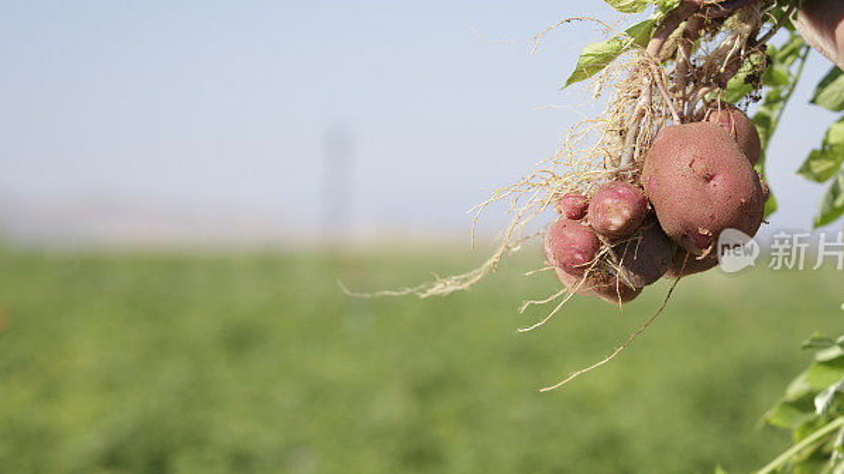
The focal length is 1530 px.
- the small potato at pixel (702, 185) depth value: 28.6 in
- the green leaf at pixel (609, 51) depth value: 29.7 in
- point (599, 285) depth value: 30.5 in
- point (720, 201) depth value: 28.8 in
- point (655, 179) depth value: 29.4 in
